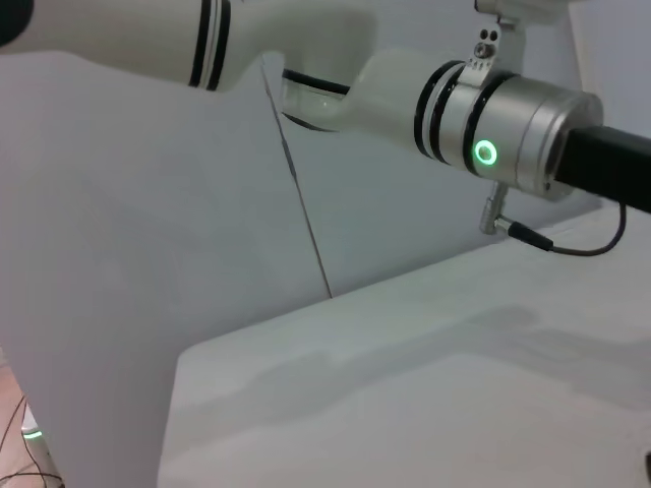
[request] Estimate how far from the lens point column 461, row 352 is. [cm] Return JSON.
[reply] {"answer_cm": 56.1}
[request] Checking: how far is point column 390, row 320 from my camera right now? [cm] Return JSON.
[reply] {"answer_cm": 66.2}
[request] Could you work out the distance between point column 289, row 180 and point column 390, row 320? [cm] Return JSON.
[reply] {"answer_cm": 21.3}
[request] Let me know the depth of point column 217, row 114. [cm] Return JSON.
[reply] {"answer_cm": 70.6}
